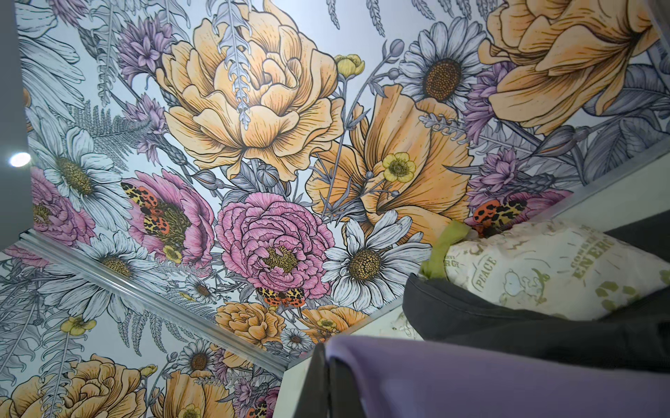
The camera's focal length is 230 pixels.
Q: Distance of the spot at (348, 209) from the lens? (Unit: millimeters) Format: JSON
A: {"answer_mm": 515}
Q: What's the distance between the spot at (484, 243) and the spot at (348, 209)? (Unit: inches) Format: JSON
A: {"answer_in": 10.1}
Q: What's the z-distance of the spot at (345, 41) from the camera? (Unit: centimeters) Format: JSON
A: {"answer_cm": 35.3}
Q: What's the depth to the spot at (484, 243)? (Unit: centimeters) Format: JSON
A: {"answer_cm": 35.4}
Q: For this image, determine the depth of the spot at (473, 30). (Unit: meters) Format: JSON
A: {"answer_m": 0.324}
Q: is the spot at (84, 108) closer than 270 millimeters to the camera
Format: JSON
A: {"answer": false}
